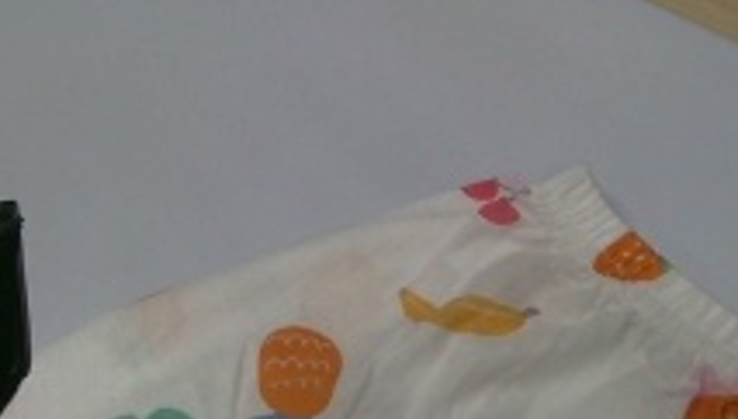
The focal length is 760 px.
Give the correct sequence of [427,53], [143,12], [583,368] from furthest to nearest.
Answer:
[143,12] → [427,53] → [583,368]

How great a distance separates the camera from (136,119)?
0.297m

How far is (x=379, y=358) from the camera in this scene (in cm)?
21.9

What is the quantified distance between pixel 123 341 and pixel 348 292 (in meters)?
0.071

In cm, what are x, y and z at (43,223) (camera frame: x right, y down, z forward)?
(-11.8, 0.5, 26.6)

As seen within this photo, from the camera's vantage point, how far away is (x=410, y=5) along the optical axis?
0.332 m

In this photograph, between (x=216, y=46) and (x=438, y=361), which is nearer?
(x=438, y=361)

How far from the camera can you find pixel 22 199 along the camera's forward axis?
10.79 inches

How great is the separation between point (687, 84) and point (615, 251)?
0.095 m

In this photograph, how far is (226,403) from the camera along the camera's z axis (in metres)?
0.215

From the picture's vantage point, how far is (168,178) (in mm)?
276

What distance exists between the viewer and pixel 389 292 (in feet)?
0.772

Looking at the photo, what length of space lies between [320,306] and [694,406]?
105 mm

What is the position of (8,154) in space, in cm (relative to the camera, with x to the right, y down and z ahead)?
(-14.3, -2.2, 29.0)

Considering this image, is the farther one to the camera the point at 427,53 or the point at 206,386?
the point at 427,53

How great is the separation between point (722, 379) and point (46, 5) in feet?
1.066

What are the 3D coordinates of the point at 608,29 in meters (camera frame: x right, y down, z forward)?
(0.097, -0.074, 0.310)

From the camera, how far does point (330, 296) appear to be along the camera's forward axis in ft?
0.775

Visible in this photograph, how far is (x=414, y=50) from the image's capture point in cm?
31.2

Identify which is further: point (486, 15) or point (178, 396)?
point (486, 15)

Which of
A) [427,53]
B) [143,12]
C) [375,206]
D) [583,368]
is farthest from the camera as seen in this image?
[143,12]

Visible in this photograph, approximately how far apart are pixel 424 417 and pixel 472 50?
0.527 feet

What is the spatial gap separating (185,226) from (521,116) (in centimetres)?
12.9
